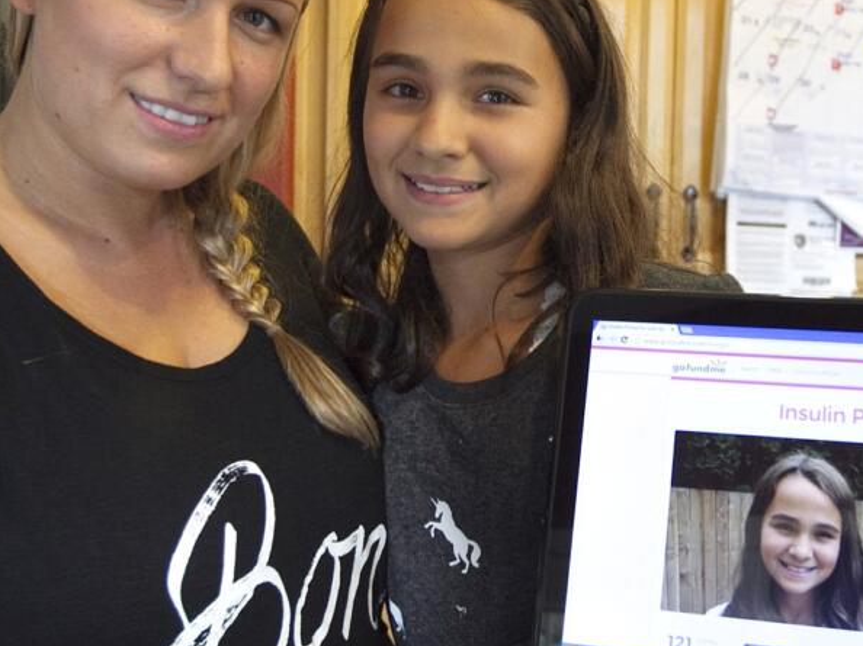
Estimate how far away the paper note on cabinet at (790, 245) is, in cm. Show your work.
Endpoints: (724, 254), (855, 254)
True size ≈ 21.7 cm
Apparent size = 855 - 724 = 131 px
Focal length ≈ 1090 px
Distance from the camera = focal length * true size / apparent size = 1090 * 21.7 / 131 = 180.6 cm
